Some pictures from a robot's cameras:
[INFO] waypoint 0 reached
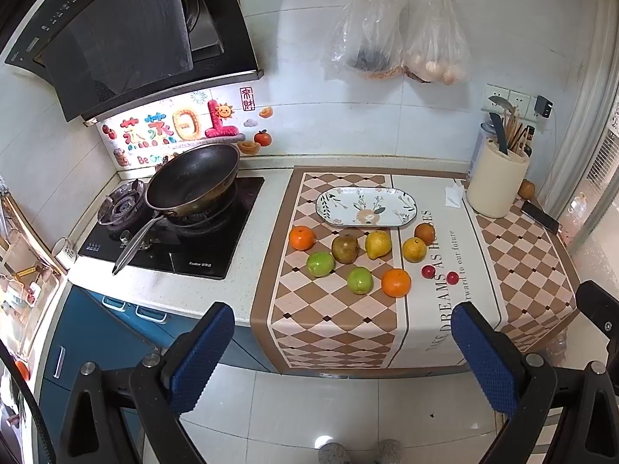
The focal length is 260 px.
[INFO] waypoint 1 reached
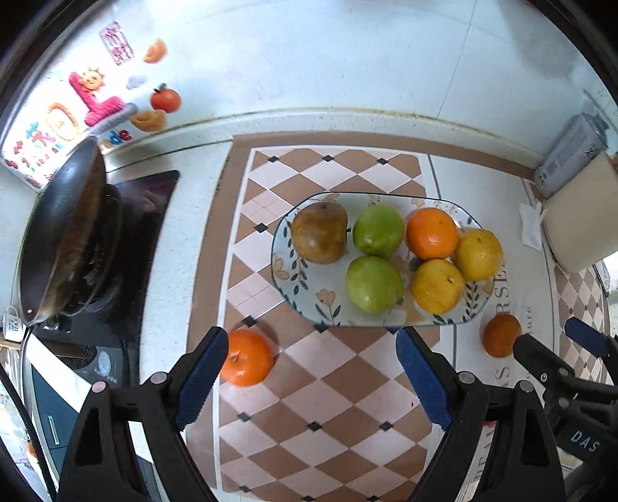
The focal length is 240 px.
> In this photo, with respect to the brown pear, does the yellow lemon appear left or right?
right
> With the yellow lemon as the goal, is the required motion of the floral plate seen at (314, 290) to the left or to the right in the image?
right
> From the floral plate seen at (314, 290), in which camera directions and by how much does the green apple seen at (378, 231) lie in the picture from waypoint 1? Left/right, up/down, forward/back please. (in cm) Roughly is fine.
6 right, 6 up, 3 back
